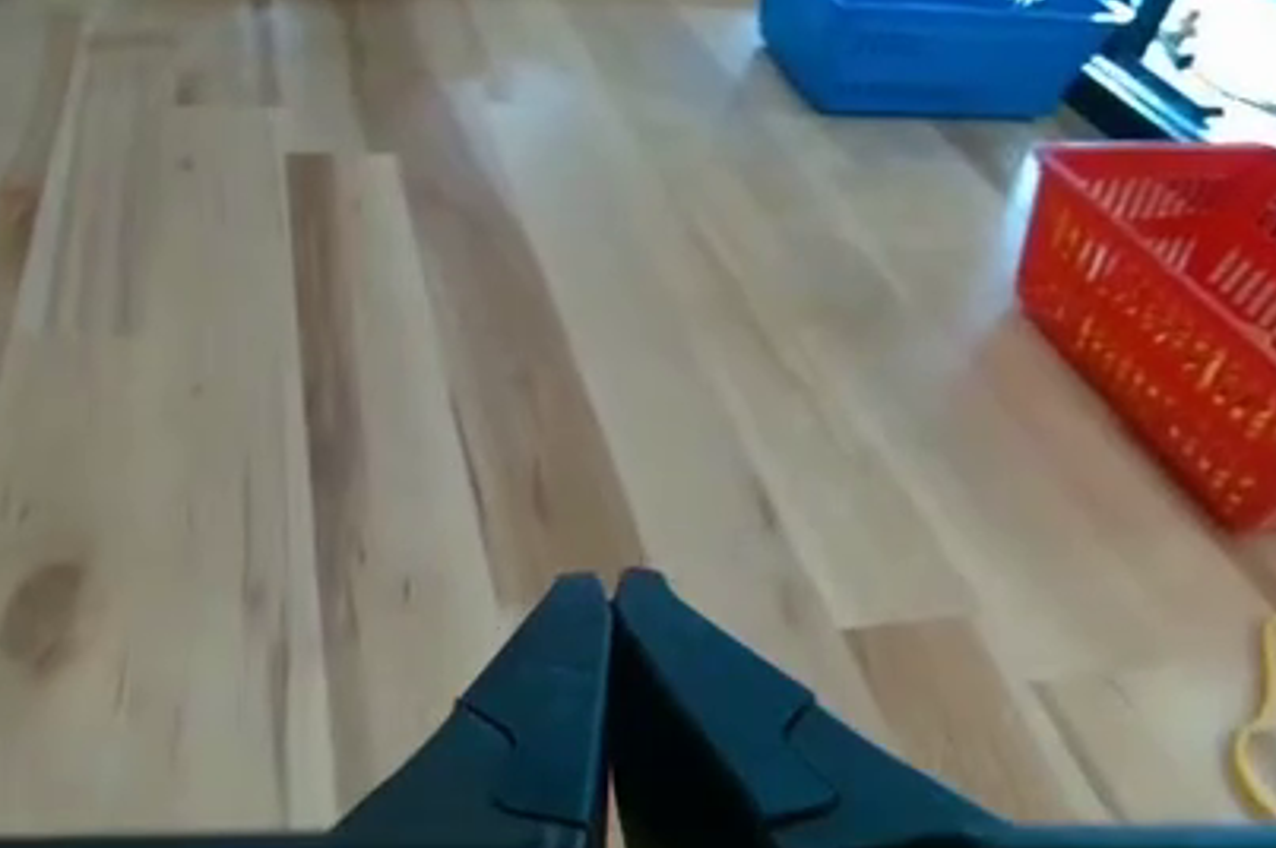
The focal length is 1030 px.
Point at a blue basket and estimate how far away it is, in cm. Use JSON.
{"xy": [919, 23], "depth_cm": 46.2}
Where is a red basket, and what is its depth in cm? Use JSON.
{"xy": [1249, 245], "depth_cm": 39.5}
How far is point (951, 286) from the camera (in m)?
0.399
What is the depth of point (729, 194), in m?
0.430
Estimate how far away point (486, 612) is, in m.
0.260
